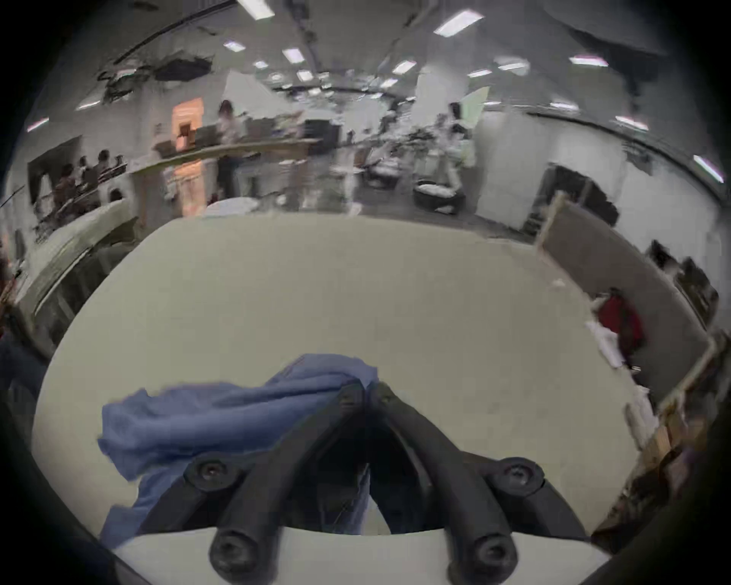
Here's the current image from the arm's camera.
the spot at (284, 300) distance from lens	43.0 centimeters
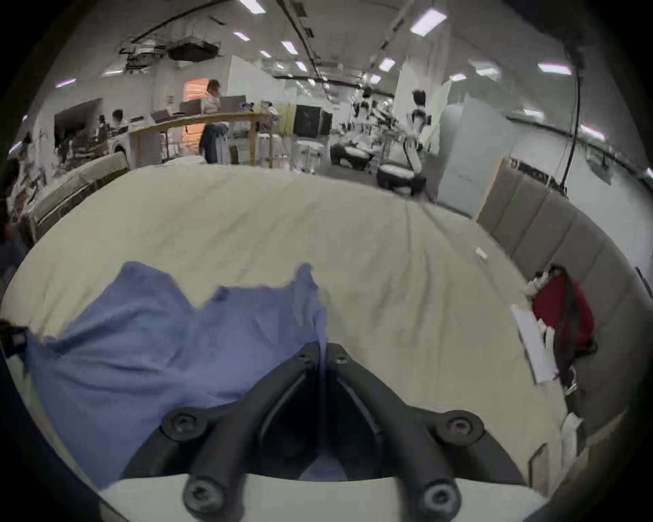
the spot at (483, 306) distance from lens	33.9 centimeters
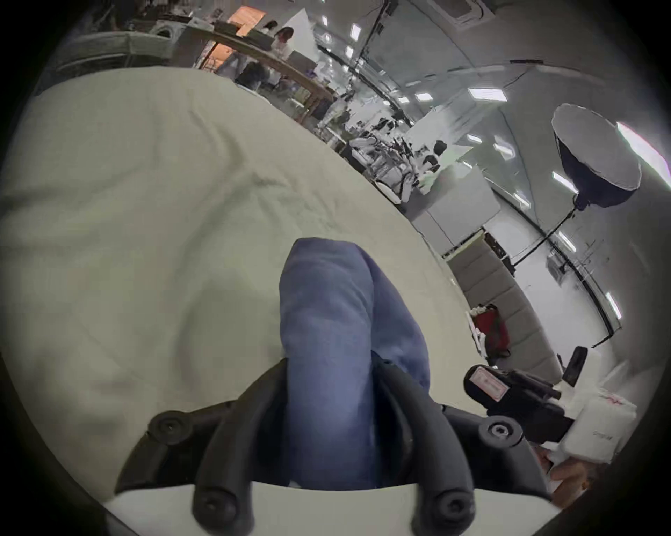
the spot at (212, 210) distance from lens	17.3 centimeters
